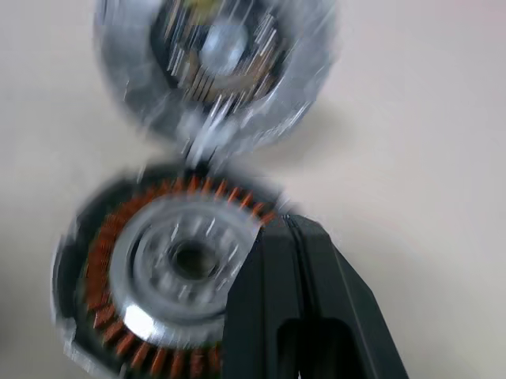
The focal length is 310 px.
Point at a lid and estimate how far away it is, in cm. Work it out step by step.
Position in the image: (218, 76)
Edge pixels: (109, 83), (322, 83)
Size in the image = 322 - 109 = 213 px
Actual size ~ 8.8 cm
Distance from the camera = focal length * actual size / size in the image = 310 * 8.8 / 213 = 12.8 cm
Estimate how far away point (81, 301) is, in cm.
10.4
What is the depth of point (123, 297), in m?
0.106
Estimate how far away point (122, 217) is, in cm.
12.4
